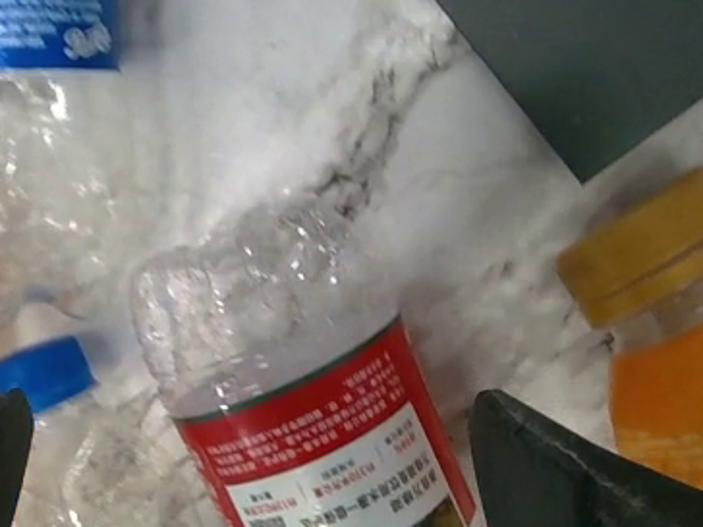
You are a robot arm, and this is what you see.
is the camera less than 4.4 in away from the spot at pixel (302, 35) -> No
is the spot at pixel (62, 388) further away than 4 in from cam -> Yes
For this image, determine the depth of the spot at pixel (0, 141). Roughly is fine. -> 9 in
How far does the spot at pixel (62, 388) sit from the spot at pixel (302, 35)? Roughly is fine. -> 5 in
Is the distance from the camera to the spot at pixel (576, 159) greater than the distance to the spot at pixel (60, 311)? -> No
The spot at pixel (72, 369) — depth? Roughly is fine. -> 8 in
